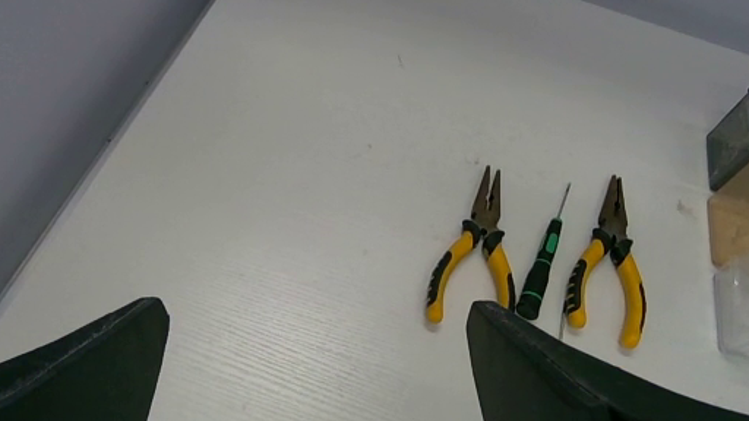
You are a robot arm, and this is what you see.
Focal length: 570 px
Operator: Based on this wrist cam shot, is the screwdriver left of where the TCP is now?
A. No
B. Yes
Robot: A.
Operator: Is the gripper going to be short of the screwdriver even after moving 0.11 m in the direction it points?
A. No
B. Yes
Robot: B.
